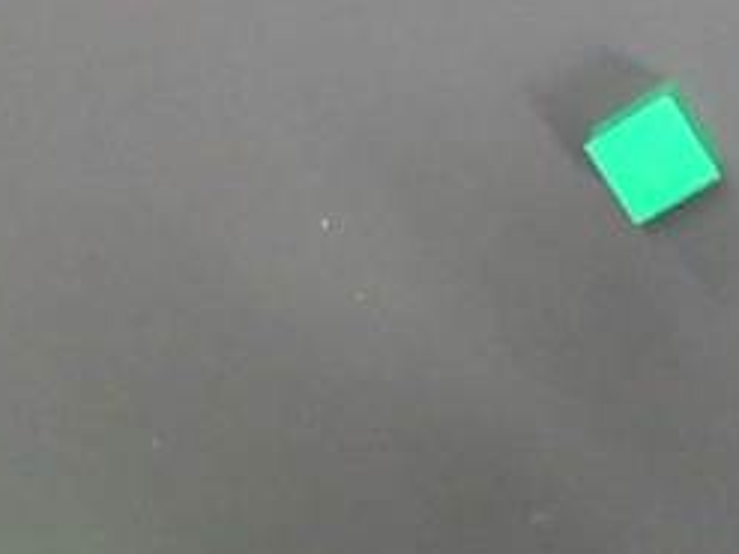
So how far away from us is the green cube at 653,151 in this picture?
~41.7 centimetres
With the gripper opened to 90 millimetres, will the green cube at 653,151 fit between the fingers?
Yes
